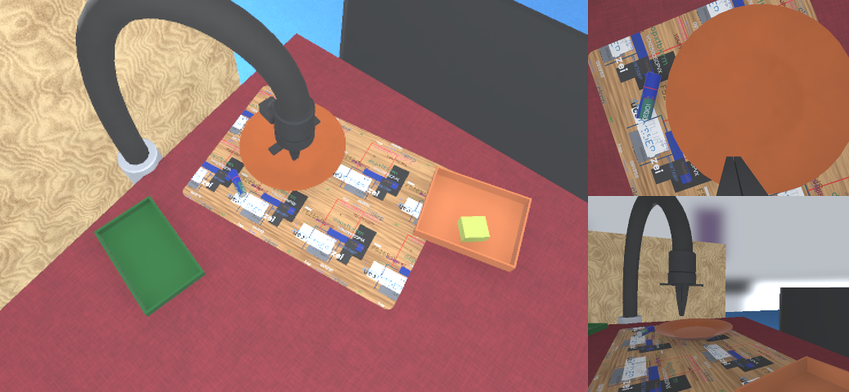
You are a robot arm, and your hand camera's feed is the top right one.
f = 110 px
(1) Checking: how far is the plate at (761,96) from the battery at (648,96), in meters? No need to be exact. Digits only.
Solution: 0.16
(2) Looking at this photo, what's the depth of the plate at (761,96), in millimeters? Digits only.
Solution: 162
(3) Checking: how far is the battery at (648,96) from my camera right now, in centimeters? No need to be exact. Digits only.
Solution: 16
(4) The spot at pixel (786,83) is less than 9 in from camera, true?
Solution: Yep
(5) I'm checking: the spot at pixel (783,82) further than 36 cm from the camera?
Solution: Nope
